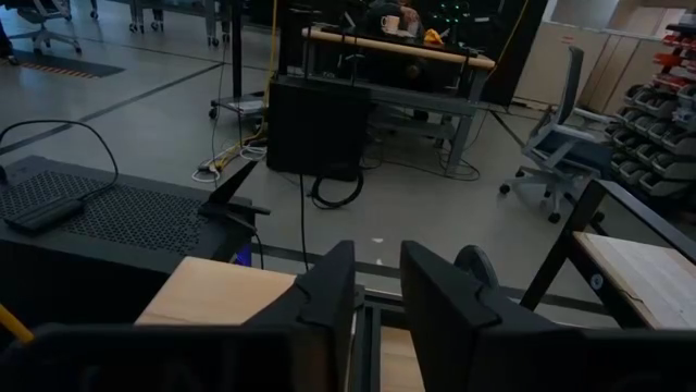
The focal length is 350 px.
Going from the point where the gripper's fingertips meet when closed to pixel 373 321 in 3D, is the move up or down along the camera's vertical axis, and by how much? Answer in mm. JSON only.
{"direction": "down", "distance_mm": 82}

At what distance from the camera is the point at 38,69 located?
11.358 feet

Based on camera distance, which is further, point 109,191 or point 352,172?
point 352,172

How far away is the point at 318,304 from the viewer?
0.066 m

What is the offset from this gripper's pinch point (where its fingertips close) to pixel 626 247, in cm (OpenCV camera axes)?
(14.1, 0.7, 8.0)

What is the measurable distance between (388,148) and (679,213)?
237.3 centimetres

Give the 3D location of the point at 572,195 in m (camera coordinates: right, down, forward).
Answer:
(1.730, -0.032, 2.720)

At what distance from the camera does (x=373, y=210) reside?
2.217 meters

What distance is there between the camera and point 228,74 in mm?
4173

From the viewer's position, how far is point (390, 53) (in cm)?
253.6

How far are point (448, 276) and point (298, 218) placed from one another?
1978 mm

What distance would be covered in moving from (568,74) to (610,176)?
4.375ft

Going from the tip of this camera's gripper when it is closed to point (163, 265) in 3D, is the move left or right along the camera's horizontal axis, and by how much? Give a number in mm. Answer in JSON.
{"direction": "left", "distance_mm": 316}

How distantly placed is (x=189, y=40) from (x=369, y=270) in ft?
15.589

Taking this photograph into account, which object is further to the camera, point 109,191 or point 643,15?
point 643,15

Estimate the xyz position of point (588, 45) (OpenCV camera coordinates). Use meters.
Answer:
(2.877, -1.861, 4.200)

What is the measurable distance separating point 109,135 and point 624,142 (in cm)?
421.2

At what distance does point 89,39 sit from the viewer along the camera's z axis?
4.516 meters

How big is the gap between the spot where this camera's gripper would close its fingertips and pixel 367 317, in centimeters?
20.1

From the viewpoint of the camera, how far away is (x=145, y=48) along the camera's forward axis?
4.577 m

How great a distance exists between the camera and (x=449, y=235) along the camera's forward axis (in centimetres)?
209.6

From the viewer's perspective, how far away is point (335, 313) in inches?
2.55

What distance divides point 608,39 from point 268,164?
14.373ft

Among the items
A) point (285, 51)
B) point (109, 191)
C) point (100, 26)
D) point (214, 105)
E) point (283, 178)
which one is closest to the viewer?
point (109, 191)

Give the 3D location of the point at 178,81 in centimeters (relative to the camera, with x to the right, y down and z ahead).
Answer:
(-187.5, -129.3, 382.0)

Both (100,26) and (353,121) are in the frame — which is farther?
(100,26)

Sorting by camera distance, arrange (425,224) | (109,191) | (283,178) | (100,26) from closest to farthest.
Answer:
1. (109,191)
2. (425,224)
3. (283,178)
4. (100,26)
